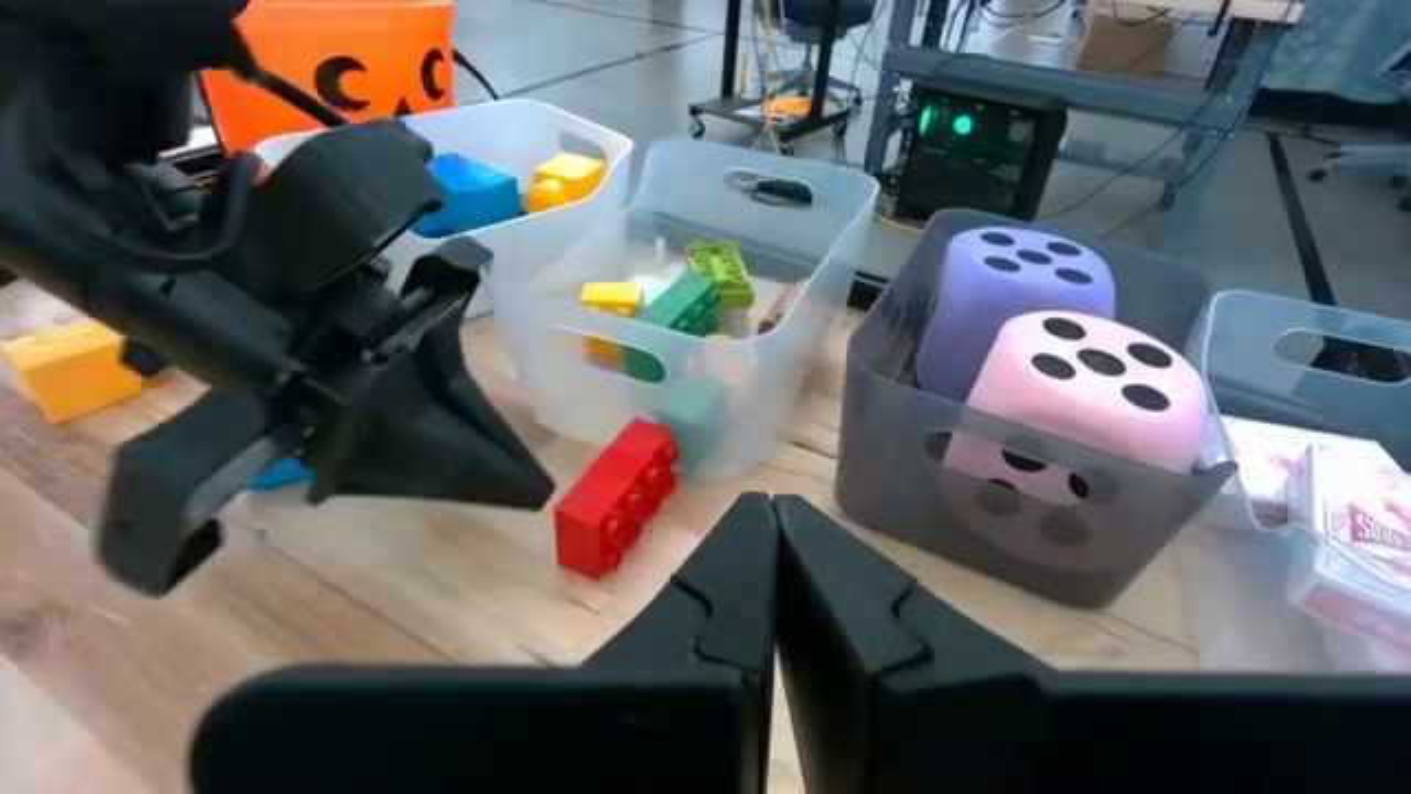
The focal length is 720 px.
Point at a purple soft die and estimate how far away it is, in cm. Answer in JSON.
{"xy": [1013, 292], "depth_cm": 33.2}
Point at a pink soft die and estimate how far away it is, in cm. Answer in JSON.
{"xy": [1085, 395], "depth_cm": 26.1}
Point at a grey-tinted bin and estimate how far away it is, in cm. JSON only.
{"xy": [1006, 528], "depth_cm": 28.3}
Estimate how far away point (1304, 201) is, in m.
3.350
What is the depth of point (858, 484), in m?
0.307
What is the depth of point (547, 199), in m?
0.444
